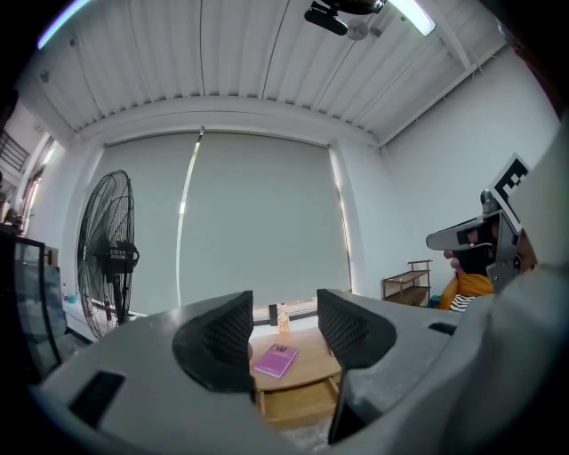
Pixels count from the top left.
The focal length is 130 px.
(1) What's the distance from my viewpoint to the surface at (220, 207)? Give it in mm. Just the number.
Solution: 1179
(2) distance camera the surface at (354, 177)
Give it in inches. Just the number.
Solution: 59.9
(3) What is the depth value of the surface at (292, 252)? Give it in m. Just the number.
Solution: 1.278
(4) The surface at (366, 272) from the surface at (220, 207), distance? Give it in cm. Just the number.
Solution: 161.1
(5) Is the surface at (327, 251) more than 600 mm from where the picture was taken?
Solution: yes
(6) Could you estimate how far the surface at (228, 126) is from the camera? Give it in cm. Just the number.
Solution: 134.6
